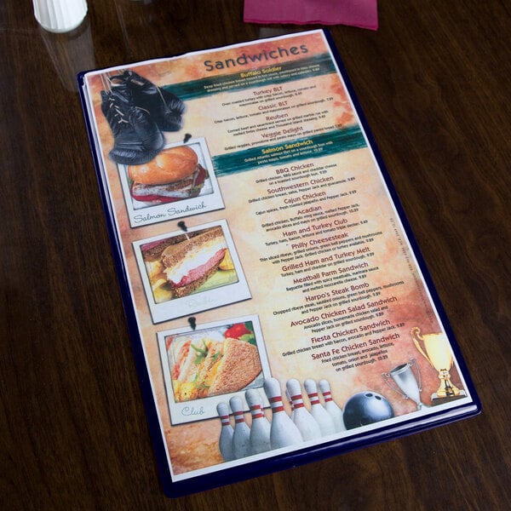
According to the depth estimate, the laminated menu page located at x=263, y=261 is 694 mm from the camera.
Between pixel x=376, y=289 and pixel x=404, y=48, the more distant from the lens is pixel x=404, y=48.
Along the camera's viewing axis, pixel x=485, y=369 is 666 mm out.
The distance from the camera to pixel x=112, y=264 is 695 mm.
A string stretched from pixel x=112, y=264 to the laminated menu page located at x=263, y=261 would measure 117 mm.
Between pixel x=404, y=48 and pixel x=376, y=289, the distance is 248 mm.
